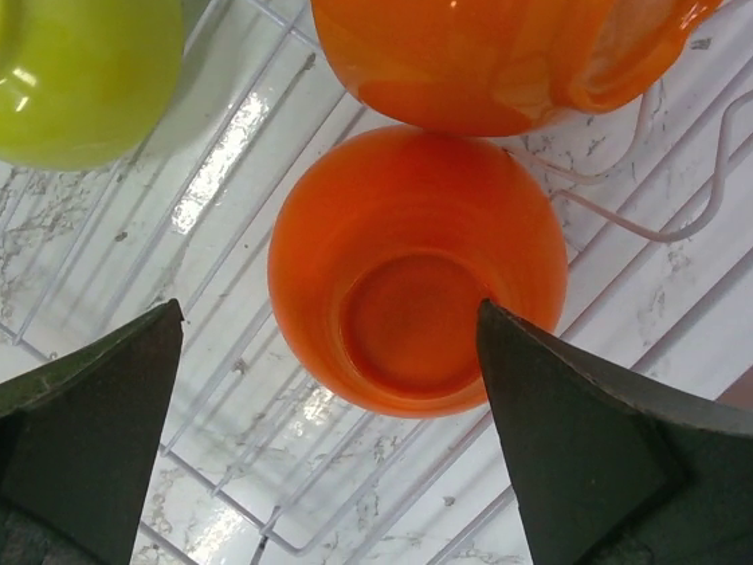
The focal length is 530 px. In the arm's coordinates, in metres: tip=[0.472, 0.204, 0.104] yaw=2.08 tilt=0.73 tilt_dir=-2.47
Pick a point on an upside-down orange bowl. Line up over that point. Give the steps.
Upside-down orange bowl: at (471, 22)
Going straight down, the gripper lands at: (331, 310)
Offset right in the image ≈ 0.034 m
Offset up in the image ≈ 0.071 m
Image right, in the arm's axes = (cos(yaw), sin(yaw)) = (cos(2.08), sin(2.08)) = (-0.487, 0.873)
Image up, in the arm's axes = (-sin(yaw), cos(yaw)) = (-0.873, -0.487)
Move = offset right · image right + offset up · image up = 0.034 · (-0.487, 0.873) + 0.071 · (-0.873, -0.487) = (-0.079, -0.005) m
Goal = tip + move = (0.472, 0.204) + (-0.079, -0.005) = (0.393, 0.199) m
Distance to move = √((-0.079)² + (-0.005)²) = 0.079 m
Lined up before the move (within 0.02 m)? 0.079 ≥ 0.02, so no
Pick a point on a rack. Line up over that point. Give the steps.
Rack: at (243, 136)
Going straight down, the gripper lands at: (331, 310)
Offset right in the image ≈ -0.051 m
Offset up in the image ≈ 0.057 m
Image right, in the arm's axes = (cos(yaw), sin(yaw)) = (cos(2.08), sin(2.08)) = (-0.487, 0.873)
Image up, in the arm's axes = (-sin(yaw), cos(yaw)) = (-0.873, -0.487)
Move = offset right · image right + offset up · image up = -0.051 · (-0.487, 0.873) + 0.057 · (-0.873, -0.487) = (-0.025, -0.072) m
Goal = tip + move = (0.472, 0.204) + (-0.025, -0.072) = (0.447, 0.132) m
Distance to move = √((-0.025)² + (-0.072)²) = 0.076 m
Lined up before the move (within 0.02 m)? 0.076 ≥ 0.02, so no
